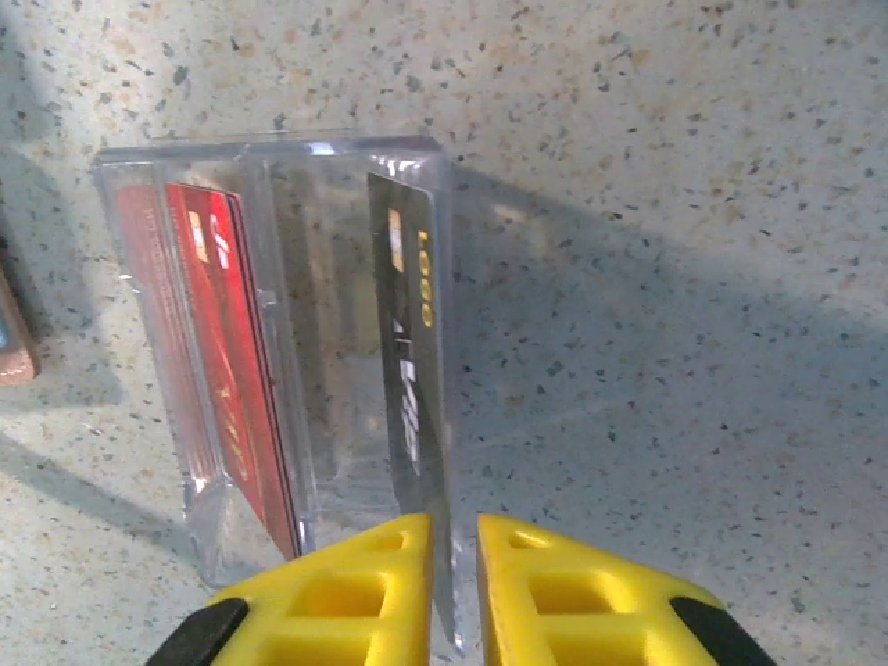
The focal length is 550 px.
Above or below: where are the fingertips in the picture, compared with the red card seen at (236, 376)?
below

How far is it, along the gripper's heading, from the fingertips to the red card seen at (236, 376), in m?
approximately 0.036 meters

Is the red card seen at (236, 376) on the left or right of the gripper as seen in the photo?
left

